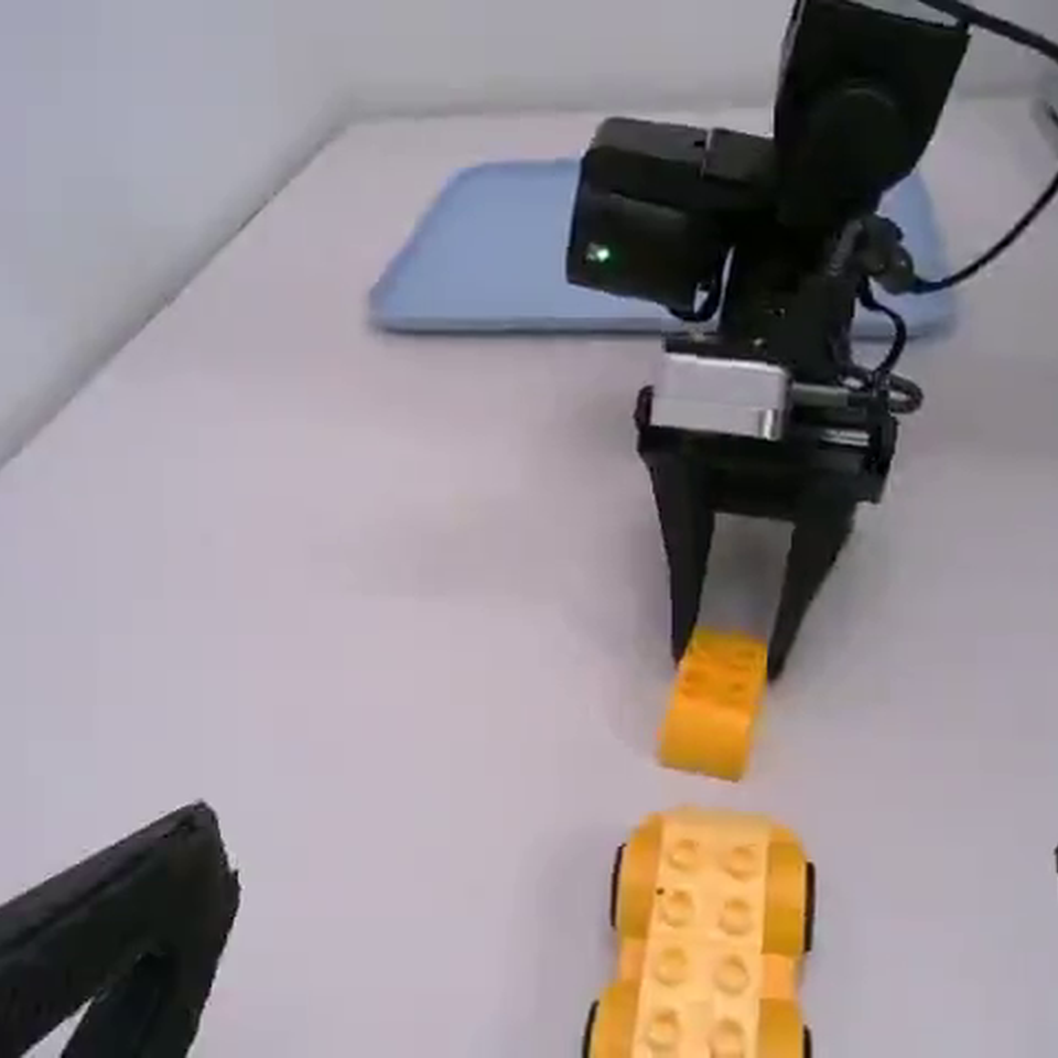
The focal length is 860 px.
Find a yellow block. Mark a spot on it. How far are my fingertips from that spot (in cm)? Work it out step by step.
Where the fingertips would meet: pixel (649, 850), depth: about 9.5 cm
Yellow block: pixel (706, 732), depth: about 30.8 cm
Ahead = object depth - fingertip depth = 30.8 - 9.5 = 21.3 cm
Right of the fingertips: about 2.1 cm
Down from the fingertips: about 3.5 cm
Distance = sqrt(ahead^2 + right^2 + down^2) = sqrt(21.3^2 + 2.1^2 + 3.5^2) = 21.7 cm
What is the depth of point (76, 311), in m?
0.554
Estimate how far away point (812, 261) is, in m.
0.342
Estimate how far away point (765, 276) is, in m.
0.346
